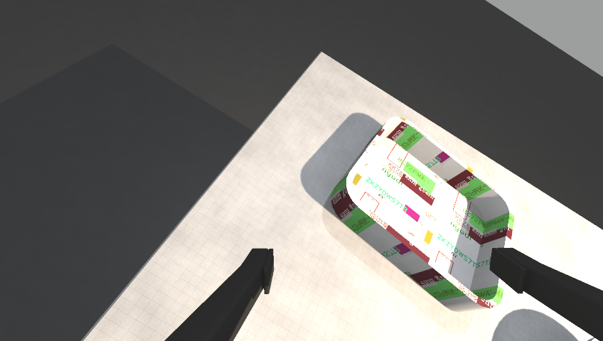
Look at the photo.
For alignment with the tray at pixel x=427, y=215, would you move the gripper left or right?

right

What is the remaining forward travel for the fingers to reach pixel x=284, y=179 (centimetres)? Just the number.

20.0

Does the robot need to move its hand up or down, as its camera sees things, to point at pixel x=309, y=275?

down

